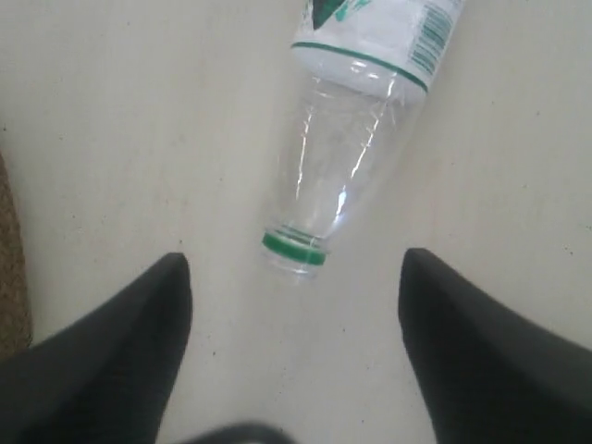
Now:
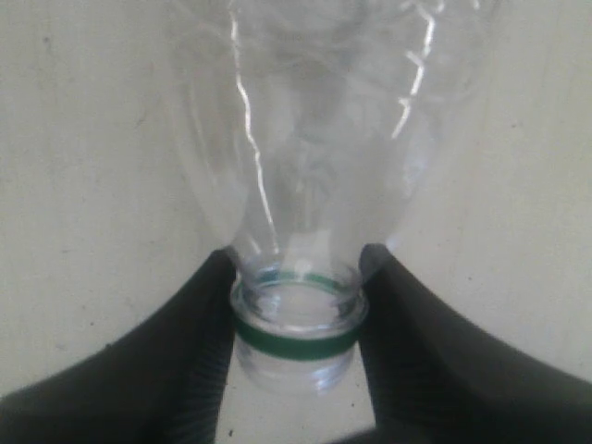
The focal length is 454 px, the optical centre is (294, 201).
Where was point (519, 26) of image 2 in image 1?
[445, 201]
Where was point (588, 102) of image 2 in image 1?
[489, 240]
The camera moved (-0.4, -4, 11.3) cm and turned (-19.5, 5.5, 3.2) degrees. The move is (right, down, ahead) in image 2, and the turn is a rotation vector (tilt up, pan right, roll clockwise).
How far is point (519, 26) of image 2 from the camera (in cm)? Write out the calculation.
Match in image 1: (445, 201)
Lens distortion: small
With the camera's turn undone = (445, 201) rotated by (19.5, -5.5, -3.2) degrees = (401, 35)
Parallax in x = 401 - 519 = -118 px
Pixels from centre = 401 - 294 = 107 px
Depth = (focal length * move right - pixels from centre * move ahead) / parallax = (454 * (-0.4) - 107 * 11.3) / (-118) = (-181.6 - 1209.1) / (-118) = -1390.7 / (-118) = 11.8 cm
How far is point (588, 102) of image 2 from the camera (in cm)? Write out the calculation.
Match in image 1: (489, 240)
Lens distortion: small
With the camera's turn undone = (489, 240) rotated by (19.5, -5.5, -3.2) degrees = (442, 74)
Parallax in x = 442 - 588 = -146 px
Pixels from centre = 442 - 294 = 148 px
Depth = (focal length * move right - pixels from centre * move ahead) / parallax = (454 * (-0.4) - 148 * 11.3) / (-146) = (-181.6 - 1672.4) / (-146) = -1854 / (-146) = 12.7 cm
